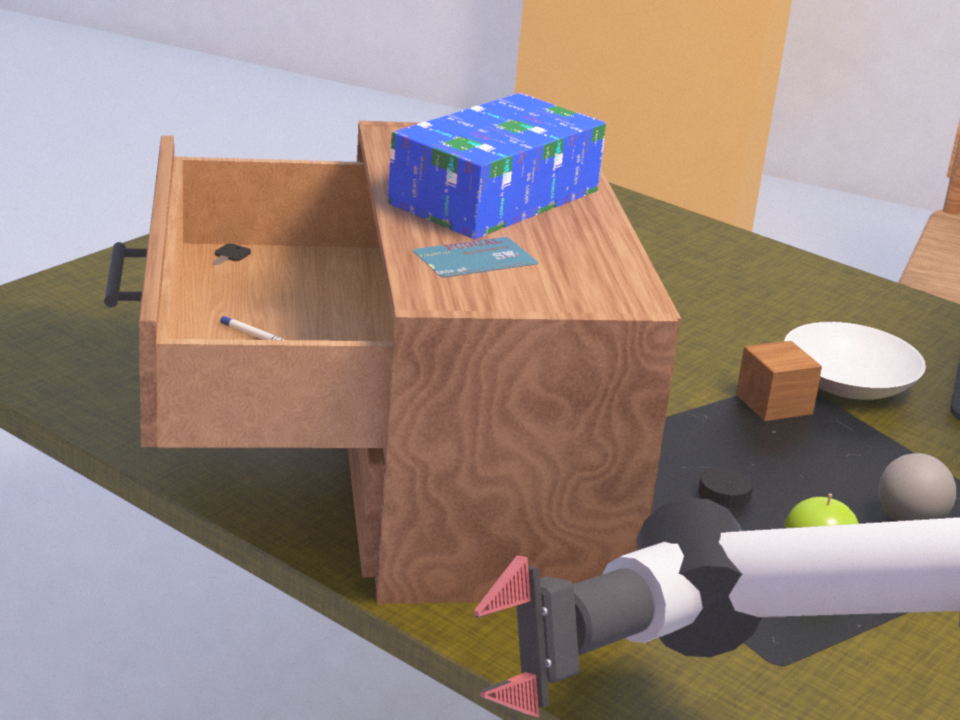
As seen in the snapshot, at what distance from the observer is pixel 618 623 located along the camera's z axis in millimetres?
1056

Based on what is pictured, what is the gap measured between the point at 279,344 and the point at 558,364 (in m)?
0.206

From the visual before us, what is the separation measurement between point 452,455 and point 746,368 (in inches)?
19.21

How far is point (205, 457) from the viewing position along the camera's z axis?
1453 mm

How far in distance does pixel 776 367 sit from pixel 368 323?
42.2cm

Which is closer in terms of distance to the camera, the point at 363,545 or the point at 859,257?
the point at 363,545

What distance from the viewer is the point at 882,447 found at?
1568 mm

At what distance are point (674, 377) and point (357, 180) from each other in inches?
15.46

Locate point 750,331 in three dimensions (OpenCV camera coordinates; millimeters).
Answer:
(297, -31, 1774)

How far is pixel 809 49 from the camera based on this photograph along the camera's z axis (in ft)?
12.757

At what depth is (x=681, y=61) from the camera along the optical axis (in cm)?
341.5

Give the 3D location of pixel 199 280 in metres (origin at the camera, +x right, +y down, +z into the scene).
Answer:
(-0.254, -0.072, 1.463)

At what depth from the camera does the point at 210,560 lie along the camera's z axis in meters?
2.410

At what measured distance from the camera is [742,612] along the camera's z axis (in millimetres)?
1109

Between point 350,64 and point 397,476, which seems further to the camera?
point 350,64

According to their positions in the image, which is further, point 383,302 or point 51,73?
point 51,73

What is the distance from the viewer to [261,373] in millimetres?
1192
